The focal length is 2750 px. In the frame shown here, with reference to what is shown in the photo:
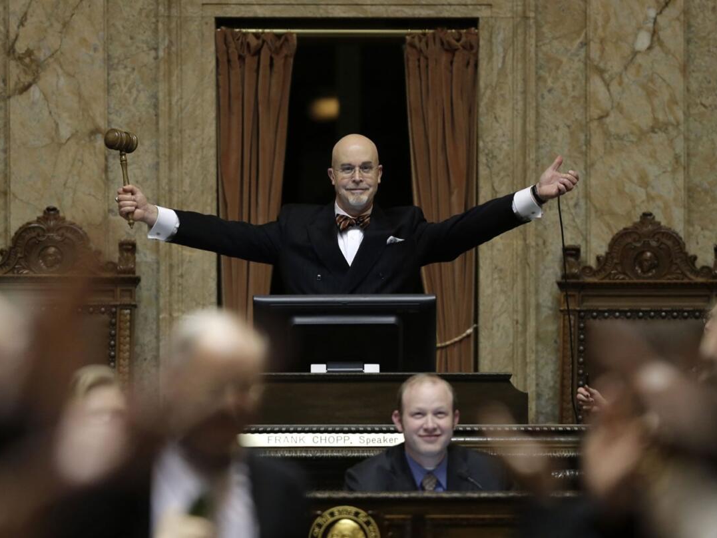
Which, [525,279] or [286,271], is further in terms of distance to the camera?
[525,279]

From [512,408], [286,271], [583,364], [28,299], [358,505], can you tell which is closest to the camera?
[28,299]

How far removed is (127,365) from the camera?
17778 millimetres

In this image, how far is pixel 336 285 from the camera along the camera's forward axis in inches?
541

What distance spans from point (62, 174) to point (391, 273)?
227 inches

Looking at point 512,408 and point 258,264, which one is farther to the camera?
point 258,264

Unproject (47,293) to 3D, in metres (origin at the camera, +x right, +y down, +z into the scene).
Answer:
(-0.55, 0.04, 4.85)

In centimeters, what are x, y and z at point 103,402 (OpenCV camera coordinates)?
(-45, 24, 489)

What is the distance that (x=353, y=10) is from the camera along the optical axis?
1920 cm

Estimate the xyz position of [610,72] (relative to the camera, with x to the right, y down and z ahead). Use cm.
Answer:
(175, -136, 1905)

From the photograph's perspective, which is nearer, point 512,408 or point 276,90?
point 512,408

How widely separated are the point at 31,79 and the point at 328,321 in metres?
8.48

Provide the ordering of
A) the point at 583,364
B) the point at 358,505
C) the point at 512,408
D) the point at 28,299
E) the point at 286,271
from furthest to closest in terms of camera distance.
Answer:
1. the point at 583,364
2. the point at 286,271
3. the point at 512,408
4. the point at 358,505
5. the point at 28,299

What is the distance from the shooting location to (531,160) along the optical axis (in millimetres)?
19034

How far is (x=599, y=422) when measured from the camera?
15.5ft

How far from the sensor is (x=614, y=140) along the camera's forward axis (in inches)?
749

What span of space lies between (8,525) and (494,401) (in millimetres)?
7173

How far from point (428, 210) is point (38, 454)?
1535 centimetres

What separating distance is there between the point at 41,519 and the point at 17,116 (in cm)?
1541

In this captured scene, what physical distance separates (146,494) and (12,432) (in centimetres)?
80

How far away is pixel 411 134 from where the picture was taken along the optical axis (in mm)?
19267

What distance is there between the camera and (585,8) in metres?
19.2

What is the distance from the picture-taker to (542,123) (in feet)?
62.9
